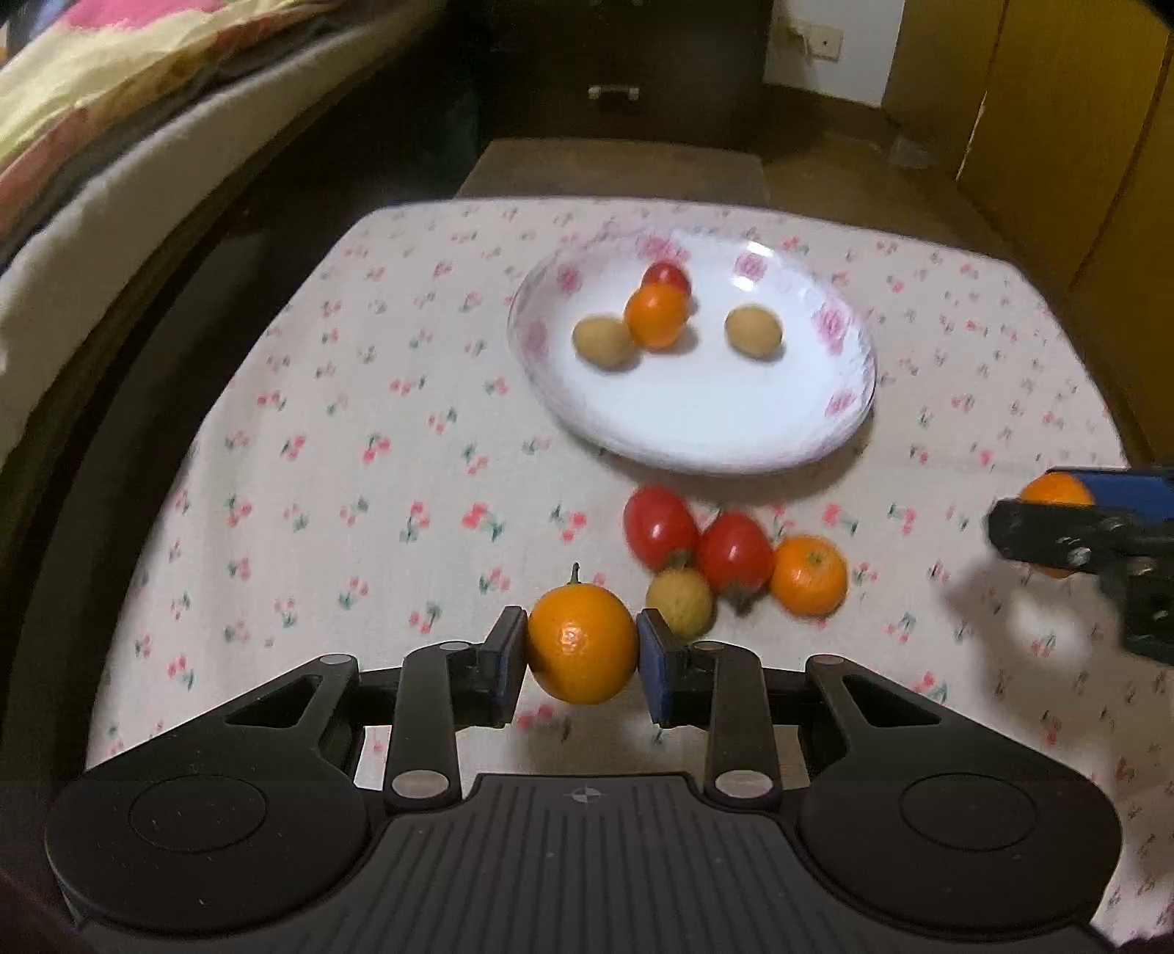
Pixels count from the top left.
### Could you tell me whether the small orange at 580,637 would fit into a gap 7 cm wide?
yes

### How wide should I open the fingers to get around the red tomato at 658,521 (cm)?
2.6

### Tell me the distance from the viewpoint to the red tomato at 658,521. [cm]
20.7

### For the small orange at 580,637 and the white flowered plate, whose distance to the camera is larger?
white flowered plate

